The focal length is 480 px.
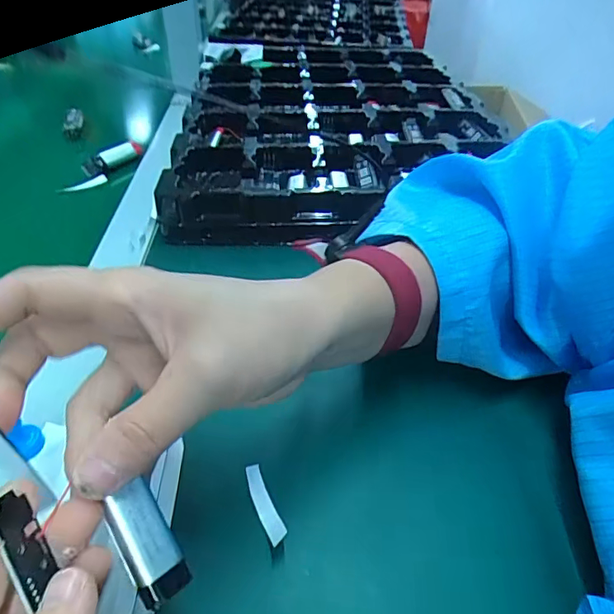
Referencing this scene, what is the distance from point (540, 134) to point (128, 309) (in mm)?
245

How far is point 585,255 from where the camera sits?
22.5 cm

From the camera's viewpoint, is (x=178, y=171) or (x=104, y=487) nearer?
(x=104, y=487)

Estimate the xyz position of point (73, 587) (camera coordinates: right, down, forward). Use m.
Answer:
(-0.067, 0.081, 0.138)

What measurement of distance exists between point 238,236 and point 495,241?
8.29 inches

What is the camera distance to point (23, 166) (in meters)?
0.99

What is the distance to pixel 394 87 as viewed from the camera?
1.946 ft

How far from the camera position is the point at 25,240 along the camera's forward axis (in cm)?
106.4

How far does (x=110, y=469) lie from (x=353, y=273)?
5.10 inches

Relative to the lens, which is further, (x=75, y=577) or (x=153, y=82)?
(x=153, y=82)

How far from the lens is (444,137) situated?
0.46 metres

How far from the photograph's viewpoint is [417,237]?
0.825ft

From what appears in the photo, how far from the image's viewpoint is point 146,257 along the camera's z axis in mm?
396

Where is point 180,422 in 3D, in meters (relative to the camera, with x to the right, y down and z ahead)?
(-0.042, 0.038, 0.157)

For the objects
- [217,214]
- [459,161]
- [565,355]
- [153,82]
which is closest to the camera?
[565,355]

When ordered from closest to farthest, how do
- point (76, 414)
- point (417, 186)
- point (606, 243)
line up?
point (76, 414) < point (606, 243) < point (417, 186)

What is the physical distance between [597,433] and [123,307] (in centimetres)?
20.4

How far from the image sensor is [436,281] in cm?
23.9

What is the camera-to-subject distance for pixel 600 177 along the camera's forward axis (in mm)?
232

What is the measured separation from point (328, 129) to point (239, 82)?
169 millimetres

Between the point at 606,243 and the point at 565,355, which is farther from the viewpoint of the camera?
the point at 565,355

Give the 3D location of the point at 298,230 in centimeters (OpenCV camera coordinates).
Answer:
(-0.7, -6.2, 38.9)
